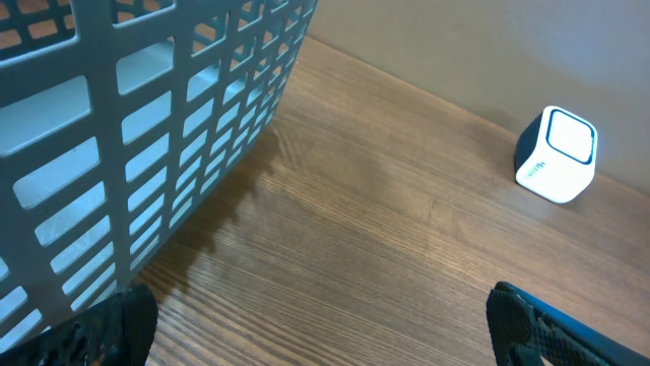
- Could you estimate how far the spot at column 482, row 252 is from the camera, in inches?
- Estimated at 14.8 inches.
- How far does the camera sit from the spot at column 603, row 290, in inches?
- It's about 15.6 inches away.
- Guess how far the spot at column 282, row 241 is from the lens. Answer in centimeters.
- I'd say 30.7 centimeters.
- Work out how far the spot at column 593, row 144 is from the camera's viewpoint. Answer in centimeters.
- Roughly 48.4 centimeters.
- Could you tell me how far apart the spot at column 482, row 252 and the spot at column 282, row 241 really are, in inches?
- Somewhere around 9.1 inches.
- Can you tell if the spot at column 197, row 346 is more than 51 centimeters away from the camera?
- Nope
